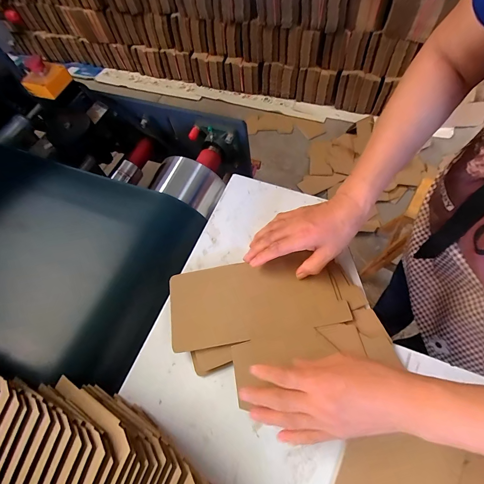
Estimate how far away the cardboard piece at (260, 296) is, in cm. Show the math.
Edges: (171, 336), (347, 302)
Real span: about 25.8 cm
Span in the image = sqrt((347 - 171)^2 + (336 - 302)^2) = 179 px
Focal length: about 280 px
Distance from the camera = focal length * real span / span in the image = 280 * 25.8 / 179 = 40.4 cm
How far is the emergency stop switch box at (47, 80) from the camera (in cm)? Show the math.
Edges: (24, 61), (73, 80)
Real span: about 11.0 cm
Span in the image = sqrt((73 - 24)^2 + (80 - 61)^2) = 53 px
Distance from the camera = focal length * real span / span in the image = 280 * 11.0 / 53 = 58.1 cm
